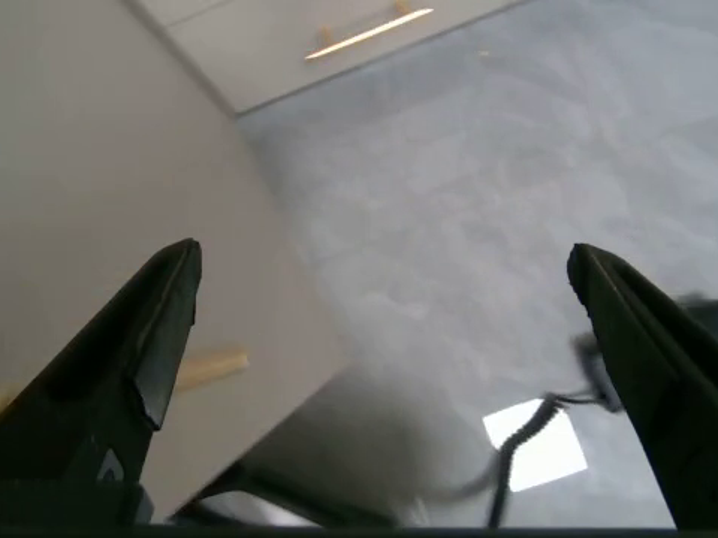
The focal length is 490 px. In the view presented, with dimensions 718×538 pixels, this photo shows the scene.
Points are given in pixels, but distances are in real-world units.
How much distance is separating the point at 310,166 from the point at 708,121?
2.041 feet

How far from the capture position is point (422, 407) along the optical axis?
73.9cm

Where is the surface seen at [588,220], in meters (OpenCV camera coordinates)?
(0.347, -0.074, 0.745)

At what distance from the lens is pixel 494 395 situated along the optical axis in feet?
2.387

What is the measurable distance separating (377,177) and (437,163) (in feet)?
0.323

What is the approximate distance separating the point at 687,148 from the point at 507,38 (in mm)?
329

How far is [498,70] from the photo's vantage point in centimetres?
80.6

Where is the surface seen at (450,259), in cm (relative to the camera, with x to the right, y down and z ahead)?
(14.2, -1.5, 76.0)

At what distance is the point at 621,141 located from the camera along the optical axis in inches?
30.20

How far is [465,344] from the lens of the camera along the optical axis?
73.8 centimetres

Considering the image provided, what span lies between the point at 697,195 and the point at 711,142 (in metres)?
0.087

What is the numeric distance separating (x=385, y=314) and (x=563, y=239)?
0.957 ft

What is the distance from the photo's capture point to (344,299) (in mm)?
770

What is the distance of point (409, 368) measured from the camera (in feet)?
2.448

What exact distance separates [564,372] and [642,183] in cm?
31.3

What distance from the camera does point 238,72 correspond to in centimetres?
62.5

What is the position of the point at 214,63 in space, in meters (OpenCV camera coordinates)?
(-0.174, -0.248, 0.586)

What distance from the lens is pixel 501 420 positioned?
0.725 meters
